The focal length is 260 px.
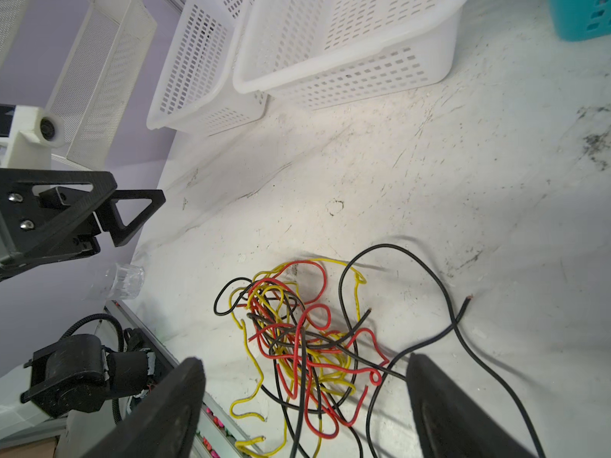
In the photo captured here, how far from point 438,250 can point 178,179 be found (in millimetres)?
560

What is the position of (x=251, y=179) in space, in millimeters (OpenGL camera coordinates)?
(-90, 77, -420)

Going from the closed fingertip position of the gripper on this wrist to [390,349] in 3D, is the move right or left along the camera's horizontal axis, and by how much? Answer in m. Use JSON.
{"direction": "right", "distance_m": 0.078}

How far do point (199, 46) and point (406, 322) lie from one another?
642mm

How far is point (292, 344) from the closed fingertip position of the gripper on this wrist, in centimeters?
14.8

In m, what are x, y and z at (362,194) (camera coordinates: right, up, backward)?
(0.064, 0.036, -0.289)

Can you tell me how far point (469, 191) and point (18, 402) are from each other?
0.55 metres

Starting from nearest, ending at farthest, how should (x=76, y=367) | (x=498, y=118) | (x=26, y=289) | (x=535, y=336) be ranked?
(x=535, y=336) → (x=498, y=118) → (x=76, y=367) → (x=26, y=289)

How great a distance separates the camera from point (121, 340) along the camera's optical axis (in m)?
0.52

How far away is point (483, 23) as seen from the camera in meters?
0.25

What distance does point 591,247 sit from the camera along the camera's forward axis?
0.18 metres

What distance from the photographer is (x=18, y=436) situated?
56.0 centimetres

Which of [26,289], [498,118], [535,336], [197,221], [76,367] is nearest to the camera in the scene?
[535,336]

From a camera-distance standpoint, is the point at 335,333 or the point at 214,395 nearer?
the point at 335,333

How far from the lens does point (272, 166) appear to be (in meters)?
0.39

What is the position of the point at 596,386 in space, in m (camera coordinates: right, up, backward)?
(0.176, -0.089, -0.161)

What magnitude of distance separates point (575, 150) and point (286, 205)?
0.923 ft

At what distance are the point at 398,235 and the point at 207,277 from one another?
0.31m

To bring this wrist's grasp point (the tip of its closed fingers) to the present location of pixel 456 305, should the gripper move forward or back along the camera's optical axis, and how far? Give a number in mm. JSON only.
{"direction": "forward", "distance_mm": 116}

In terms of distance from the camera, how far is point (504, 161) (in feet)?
0.71

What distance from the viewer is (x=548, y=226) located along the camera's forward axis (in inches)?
7.51

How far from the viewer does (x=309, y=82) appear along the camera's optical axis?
0.28m

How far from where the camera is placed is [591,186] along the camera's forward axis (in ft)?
0.60

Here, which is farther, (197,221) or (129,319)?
(129,319)

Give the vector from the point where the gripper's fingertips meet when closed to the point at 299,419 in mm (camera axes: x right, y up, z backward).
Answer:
(-2, -90, -108)

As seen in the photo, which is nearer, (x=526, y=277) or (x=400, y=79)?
(x=526, y=277)

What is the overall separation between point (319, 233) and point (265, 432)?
0.21m
